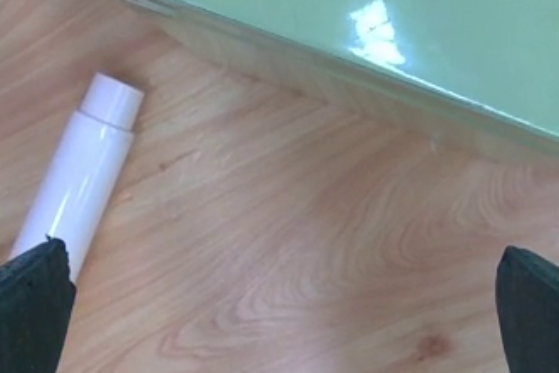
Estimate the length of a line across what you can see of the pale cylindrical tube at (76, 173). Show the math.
Actual size ≈ 3.1 cm
Endpoints: (51, 163), (113, 189)
Size in pixels = √((113 - 51)² + (189 - 163)²) = 67 px
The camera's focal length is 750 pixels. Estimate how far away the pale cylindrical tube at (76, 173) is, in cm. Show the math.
Depth = focal length · actual size / size in pixels = 750 · 3.1 / 67 = 34.7 cm
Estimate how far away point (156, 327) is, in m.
0.373
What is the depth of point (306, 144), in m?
0.364
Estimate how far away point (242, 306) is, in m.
0.369
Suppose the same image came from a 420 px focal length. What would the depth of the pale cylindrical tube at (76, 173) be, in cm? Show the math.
Depth = focal length · actual size / size in pixels = 420 · 3.1 / 67 = 19.4 cm
